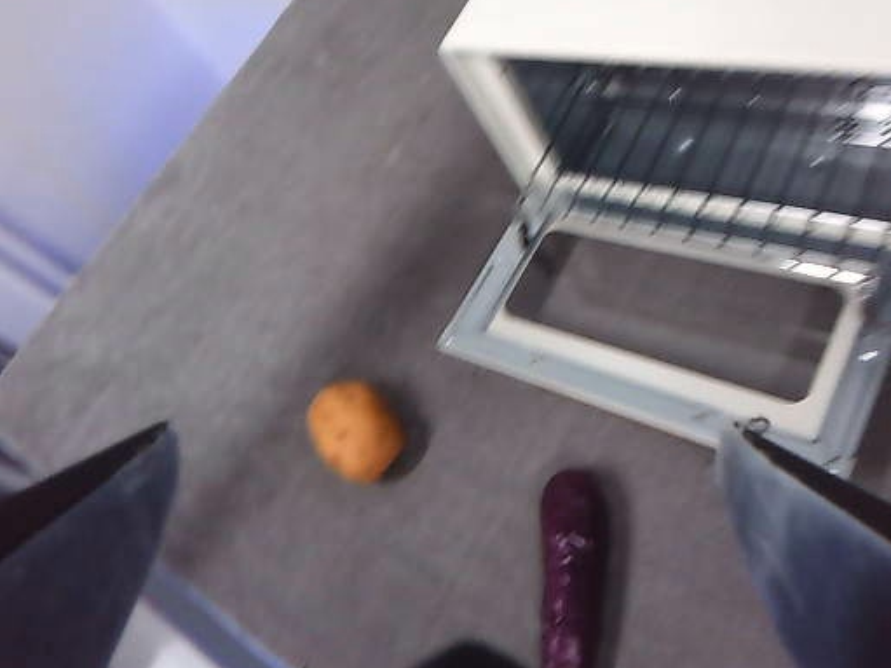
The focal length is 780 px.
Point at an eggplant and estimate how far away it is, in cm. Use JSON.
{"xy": [574, 511], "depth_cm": 49.7}
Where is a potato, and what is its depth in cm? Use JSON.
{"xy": [358, 436], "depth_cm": 57.6}
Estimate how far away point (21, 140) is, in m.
1.39
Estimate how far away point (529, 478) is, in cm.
56.1
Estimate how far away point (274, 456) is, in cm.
66.4
